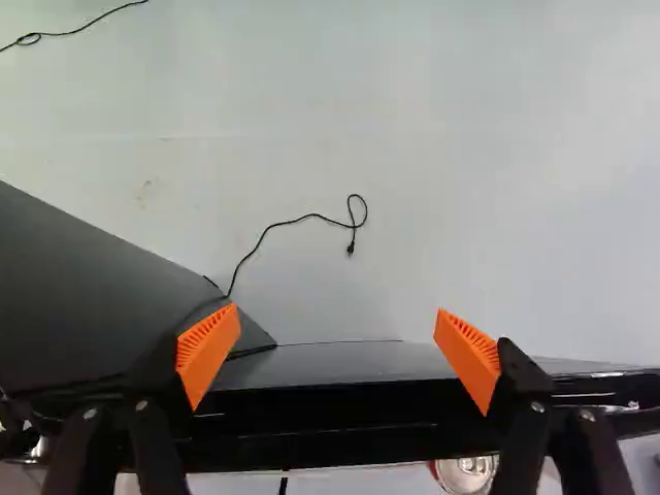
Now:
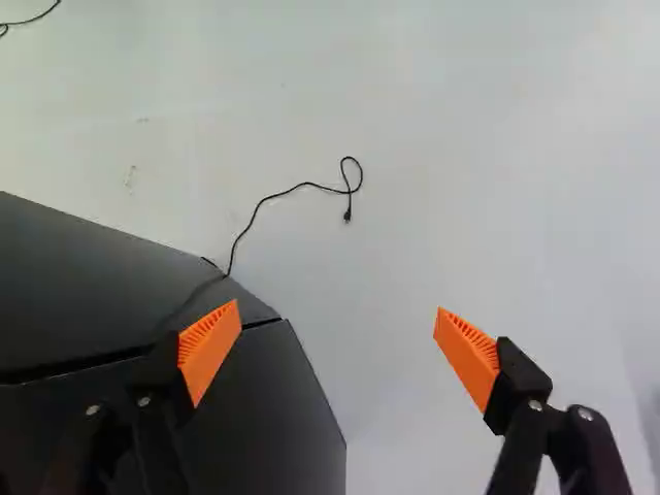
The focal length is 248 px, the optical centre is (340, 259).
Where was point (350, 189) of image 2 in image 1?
[354, 224]
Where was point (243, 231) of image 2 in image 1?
[248, 254]
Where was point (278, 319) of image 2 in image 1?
[275, 345]
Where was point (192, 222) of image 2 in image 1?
[198, 240]
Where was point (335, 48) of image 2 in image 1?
[350, 98]
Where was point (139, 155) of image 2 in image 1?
[155, 172]
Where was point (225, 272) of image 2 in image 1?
[225, 293]
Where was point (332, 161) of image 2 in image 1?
[340, 197]
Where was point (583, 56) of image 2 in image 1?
[568, 125]
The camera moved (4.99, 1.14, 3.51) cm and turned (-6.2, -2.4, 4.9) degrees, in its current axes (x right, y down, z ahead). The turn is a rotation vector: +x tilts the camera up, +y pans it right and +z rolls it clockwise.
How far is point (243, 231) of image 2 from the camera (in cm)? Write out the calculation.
Same point in image 1: (248, 254)
Lens distortion: small
With the camera's turn undone = (248, 254) rotated by (6.2, 2.4, -4.9) degrees = (258, 235)
Parallax in x = 258 - 243 = 15 px
Pixels from centre = 258 - 340 = -82 px
Depth = (focal length * move right - pixels from centre * move ahead) / parallax = (248 * 4.99 - (-82) * 3.51) / 15 = (1237.52 - (-287.82)) / 15 = 1525.34 / 15 = 101.7 cm
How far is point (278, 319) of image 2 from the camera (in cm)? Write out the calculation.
Same point in image 1: (275, 345)
Lens distortion: small
With the camera's turn undone = (275, 345) rotated by (6.2, 2.4, -4.9) degrees = (294, 320)
Parallax in x = 294 - 278 = 16 px
Pixels from centre = 294 - 340 = -46 px
Depth = (focal length * move right - pixels from centre * move ahead) / parallax = (248 * 4.99 - (-46) * 3.51) / 16 = (1237.52 - (-161.46)) / 16 = 1398.98 / 16 = 87.4 cm
